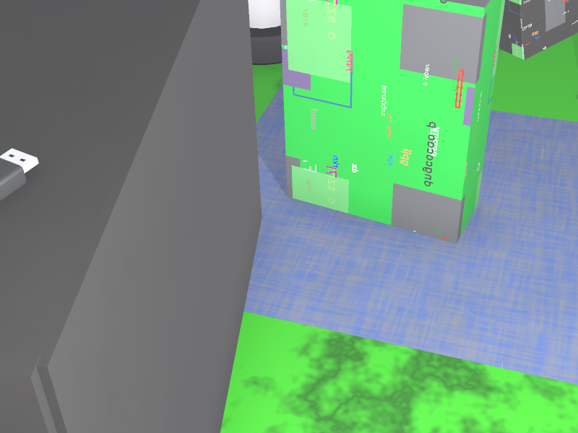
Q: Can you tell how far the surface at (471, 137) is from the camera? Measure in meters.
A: 0.673 metres.
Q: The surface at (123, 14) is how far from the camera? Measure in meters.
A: 0.456 metres.
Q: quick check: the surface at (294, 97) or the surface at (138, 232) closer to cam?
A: The surface at (138, 232).
